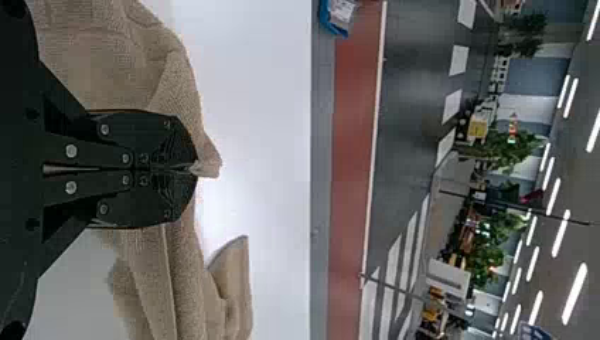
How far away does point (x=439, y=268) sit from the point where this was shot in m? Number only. 7.15
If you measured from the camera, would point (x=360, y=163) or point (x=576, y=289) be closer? point (x=360, y=163)
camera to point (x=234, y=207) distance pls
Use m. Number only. 0.42
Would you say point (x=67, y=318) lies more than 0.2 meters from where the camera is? yes
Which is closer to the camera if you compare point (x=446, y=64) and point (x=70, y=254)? point (x=70, y=254)
